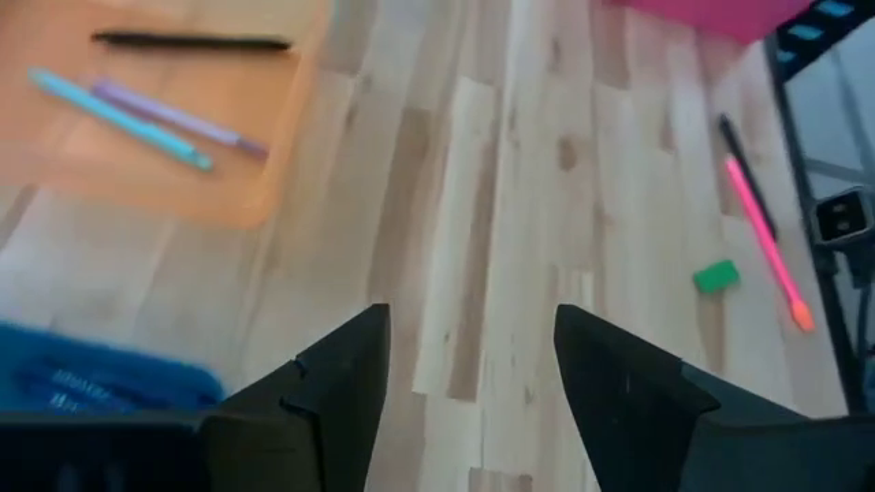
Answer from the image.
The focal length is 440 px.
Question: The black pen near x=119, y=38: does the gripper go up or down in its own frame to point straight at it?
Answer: up

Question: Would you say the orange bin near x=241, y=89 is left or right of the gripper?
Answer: left

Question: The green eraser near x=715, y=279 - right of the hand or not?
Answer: yes

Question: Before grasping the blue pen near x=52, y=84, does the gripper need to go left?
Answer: yes

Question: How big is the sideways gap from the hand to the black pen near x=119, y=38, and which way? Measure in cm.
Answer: 26.0 cm to the left

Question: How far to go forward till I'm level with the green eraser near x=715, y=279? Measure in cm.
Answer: 25.3 cm

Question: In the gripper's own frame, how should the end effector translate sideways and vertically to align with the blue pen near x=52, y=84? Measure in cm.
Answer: 28.9 cm to the left, 6.0 cm up

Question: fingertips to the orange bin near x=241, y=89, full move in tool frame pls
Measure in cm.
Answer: 17.0 cm to the left, 5.6 cm up, 27.6 cm forward

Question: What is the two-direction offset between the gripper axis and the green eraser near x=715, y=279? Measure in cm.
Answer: 22.7 cm to the right, 9.8 cm down

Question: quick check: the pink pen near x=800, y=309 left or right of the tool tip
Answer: right

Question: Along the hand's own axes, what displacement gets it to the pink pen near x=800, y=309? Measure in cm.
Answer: 30.5 cm to the right, 12.5 cm down, 24.8 cm forward

